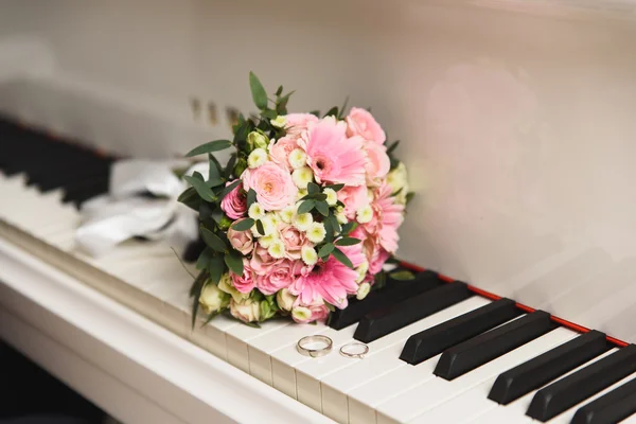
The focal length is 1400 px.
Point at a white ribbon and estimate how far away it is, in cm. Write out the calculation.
Pixel: (138, 208)
Opposite edges: (75, 233), (206, 174)
Size in pixels = √((206 - 75)² + (233 - 174)²) = 144 px
Actual size ≈ 10.6 cm
Distance from the camera = focal length × actual size / size in pixels = 1400 × 10.6 / 144 = 103.1 cm
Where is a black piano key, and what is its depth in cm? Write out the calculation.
Pixel: (409, 311)
Opposite edges: (353, 335), (467, 287)
Size in pixels = √((467 - 353)² + (335 - 287)²) = 124 px
Actual size ≈ 7.7 cm
Distance from the camera = focal length × actual size / size in pixels = 1400 × 7.7 / 124 = 86.9 cm
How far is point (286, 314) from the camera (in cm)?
88.0
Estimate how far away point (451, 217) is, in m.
0.910
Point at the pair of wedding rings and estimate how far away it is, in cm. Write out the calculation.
Pixel: (327, 346)
Opposite edges: (296, 345), (368, 351)
Size in pixels = √((368 - 296)² + (351 - 345)²) = 72 px
Actual size ≈ 4.3 cm
Distance from the camera = focal length × actual size / size in pixels = 1400 × 4.3 / 72 = 83.6 cm
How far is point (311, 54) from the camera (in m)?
0.986
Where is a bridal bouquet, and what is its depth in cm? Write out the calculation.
Pixel: (296, 213)
Opposite edges: (194, 321), (370, 113)
Size in pixels = √((370 - 194)² + (321 - 113)²) = 272 px
Actual size ≈ 16.7 cm
Distance from the camera = focal length × actual size / size in pixels = 1400 × 16.7 / 272 = 86.0 cm
